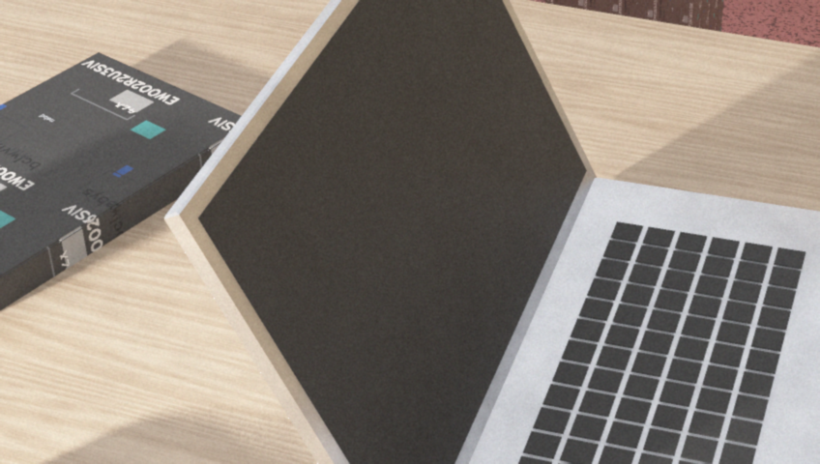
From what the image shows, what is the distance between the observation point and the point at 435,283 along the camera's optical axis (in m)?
0.868

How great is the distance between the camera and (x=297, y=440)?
89.6 cm

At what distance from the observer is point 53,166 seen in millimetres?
1075

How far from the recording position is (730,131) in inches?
43.99

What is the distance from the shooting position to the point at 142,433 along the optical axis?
0.904 m

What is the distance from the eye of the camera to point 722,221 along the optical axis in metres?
1.017

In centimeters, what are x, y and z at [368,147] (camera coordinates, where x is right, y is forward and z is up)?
(-2.0, 84.1, 4.1)

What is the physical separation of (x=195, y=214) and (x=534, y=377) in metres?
0.263

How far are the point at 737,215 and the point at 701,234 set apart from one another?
0.030m

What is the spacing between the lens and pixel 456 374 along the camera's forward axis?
2.844ft

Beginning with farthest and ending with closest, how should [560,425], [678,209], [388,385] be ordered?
1. [678,209]
2. [560,425]
3. [388,385]

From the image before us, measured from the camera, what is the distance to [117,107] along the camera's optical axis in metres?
1.129

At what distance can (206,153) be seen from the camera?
1085 mm

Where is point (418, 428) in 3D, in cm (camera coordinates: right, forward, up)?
(0.4, 82.5, -9.4)

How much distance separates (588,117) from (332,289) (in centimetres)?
39.6

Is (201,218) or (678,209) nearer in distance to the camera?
(201,218)

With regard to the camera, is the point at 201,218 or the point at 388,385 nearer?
the point at 201,218

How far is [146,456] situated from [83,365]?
87 millimetres

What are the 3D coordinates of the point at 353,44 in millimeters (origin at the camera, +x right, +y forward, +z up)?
(-28, 849, 92)

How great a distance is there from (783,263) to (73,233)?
41.4 centimetres

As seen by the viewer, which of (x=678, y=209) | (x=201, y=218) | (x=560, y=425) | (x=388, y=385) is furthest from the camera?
(x=678, y=209)

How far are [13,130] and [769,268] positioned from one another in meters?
0.488
